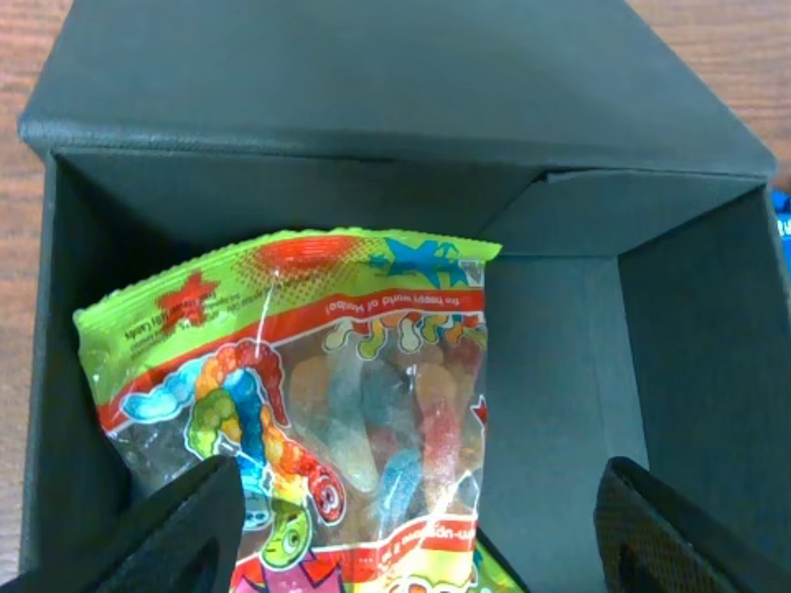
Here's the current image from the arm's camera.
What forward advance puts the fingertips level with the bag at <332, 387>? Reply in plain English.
The fingertips would draw level with the bag at <332, 387> after a forward move of 6.7 centimetres.

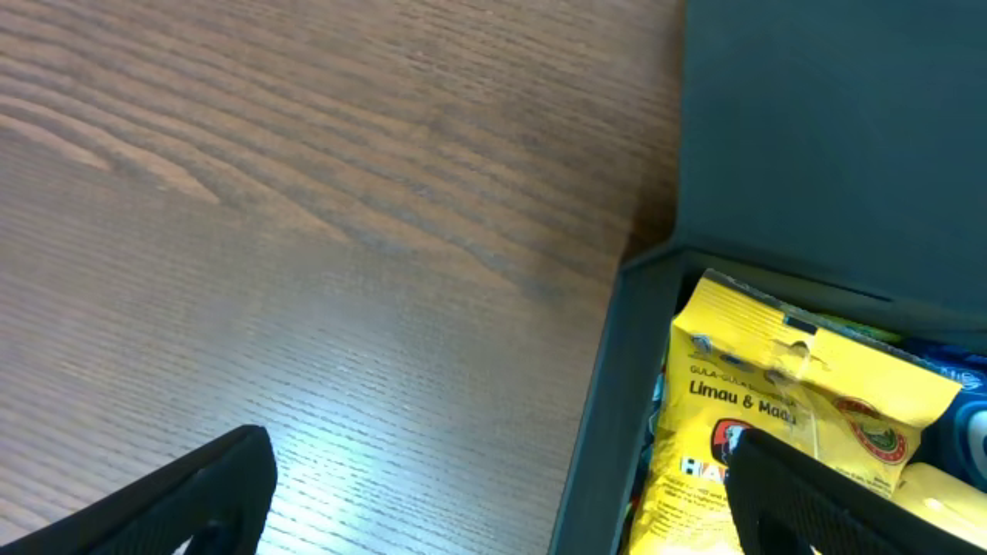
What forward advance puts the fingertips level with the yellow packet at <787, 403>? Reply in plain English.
The fingertips would draw level with the yellow packet at <787, 403> after a forward move of 7.6 centimetres.

